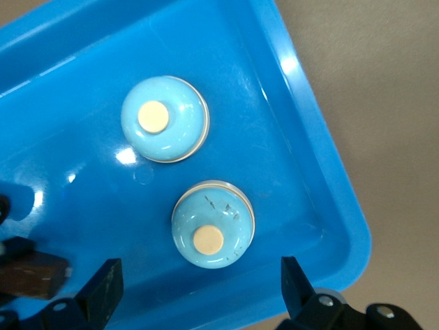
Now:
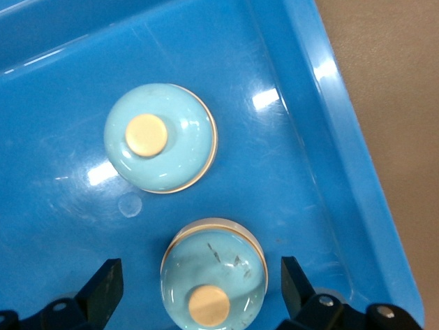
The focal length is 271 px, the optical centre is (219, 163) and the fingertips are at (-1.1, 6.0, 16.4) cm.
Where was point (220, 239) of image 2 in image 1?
[214, 193]
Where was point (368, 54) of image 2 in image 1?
[327, 39]
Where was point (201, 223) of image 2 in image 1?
[200, 184]
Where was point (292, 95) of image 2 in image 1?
[265, 79]
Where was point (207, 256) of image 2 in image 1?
[204, 205]
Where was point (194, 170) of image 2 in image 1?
[191, 142]
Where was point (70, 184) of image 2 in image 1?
[96, 161]
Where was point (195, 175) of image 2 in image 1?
[192, 146]
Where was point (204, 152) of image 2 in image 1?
[198, 128]
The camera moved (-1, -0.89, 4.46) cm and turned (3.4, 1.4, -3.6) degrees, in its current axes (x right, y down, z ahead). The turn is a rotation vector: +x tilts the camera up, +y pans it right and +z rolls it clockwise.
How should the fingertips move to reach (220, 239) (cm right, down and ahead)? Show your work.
In image 1: (214, 193)
Lens distortion: small
Without the rotation = (214, 193) rotated by (-3.4, -1.4, 3.6) degrees = (205, 209)
Parallax in y = 209 - 239 = -30 px
Pixels from centre = 209 - 163 = 46 px
Depth = (focal length * move down - pixels from centre * move ahead) / parallax = (271 * (-0.89) - 46 * 4.46) / (-30) = (-241.19 - 205.16) / (-30) = -446.35 / (-30) = 14.9 cm
Right of the camera = (x - centre x) * depth / focal length = (220 - 219) * 14.9 / 271 = 0.1 cm
Down from the camera = (y - centre y) * depth / focal length = (239 - 163) * 14.9 / 271 = 4.2 cm
From the fingertips = (right, down, depth) - fingertips = (0.1, 4.2, 14.9) - (-1.1, 6.0, 16.4) = (1.2, -1.8, -1.5) cm
Would the fingertips close on that exact spot? no
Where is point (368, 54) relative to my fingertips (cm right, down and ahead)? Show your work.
In image 1: (327, 39)
Lens distortion: small
Without the rotation = (327, 39) rotated by (-3.4, -1.4, 3.6) degrees = (324, 66)
Parallax in x = 324 - 368 = -44 px
Pixels from centre = 324 - 219 = 105 px
Depth = (focal length * move right - pixels from centre * move ahead) / parallax = (271 * (-1) - 105 * 4.46) / (-44) = (-271 - 468.3) / (-44) = -739.3 / (-44) = 16.8 cm
Right of the camera ≈ 9.4 cm
Down from the camera ≈ -6.9 cm
From the fingertips = (right, down, depth) - fingertips = (9.4, -6.9, 16.8) - (-1.1, 6.0, 16.4) = (10.5, -12.9, 0.4) cm
Would the fingertips close on that exact spot? no
